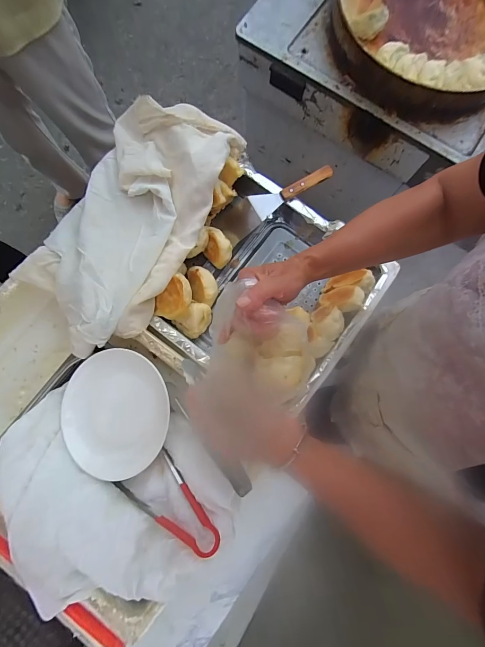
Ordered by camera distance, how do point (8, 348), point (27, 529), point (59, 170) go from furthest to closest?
point (59, 170), point (8, 348), point (27, 529)

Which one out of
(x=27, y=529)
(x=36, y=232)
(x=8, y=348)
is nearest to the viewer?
(x=27, y=529)

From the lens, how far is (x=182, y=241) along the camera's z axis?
616 millimetres

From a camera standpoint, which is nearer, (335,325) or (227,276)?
(335,325)

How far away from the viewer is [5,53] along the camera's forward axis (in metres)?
0.667

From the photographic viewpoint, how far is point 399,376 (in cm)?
42.8

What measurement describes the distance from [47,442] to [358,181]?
116.5 cm

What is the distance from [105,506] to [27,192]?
59.64 inches

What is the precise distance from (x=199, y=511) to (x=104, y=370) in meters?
0.284

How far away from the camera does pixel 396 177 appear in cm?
108.4

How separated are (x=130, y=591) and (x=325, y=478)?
1.356ft

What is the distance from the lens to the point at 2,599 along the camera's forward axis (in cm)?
58.8

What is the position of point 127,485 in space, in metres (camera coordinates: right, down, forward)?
(-0.200, 0.281, 0.547)

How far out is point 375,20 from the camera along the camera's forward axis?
2.419 feet

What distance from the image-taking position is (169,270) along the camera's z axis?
590 mm

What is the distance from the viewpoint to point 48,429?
0.578 meters

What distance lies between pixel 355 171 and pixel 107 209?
2.777ft

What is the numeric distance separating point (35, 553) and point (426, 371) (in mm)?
620

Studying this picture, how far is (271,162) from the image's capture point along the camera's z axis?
1.224 m

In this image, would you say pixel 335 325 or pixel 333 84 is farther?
pixel 333 84

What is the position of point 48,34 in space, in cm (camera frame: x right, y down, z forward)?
(-43.3, -64.5, 69.1)

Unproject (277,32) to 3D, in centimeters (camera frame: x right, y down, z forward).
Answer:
(9.2, -77.0, 81.9)

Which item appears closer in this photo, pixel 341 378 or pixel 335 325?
pixel 335 325
